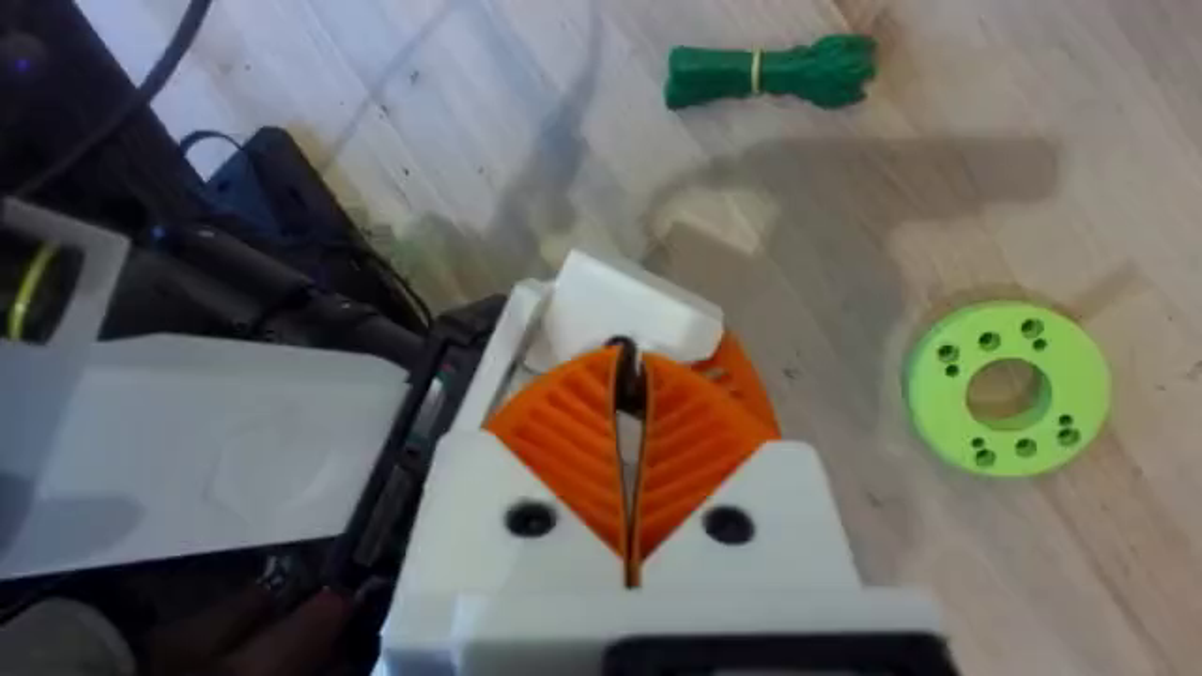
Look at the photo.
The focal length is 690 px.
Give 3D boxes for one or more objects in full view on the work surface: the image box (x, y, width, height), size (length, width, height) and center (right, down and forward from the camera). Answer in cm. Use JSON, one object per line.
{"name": "green bundled cord", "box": [665, 34, 210, 75], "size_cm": [9.4, 3.0, 2.5], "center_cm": [8.0, -12.6, 32.9]}
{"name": "lime green plastic ring", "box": [905, 302, 205, 175], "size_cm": [8.9, 8.6, 1.8], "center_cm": [19.8, 2.4, 33.9]}

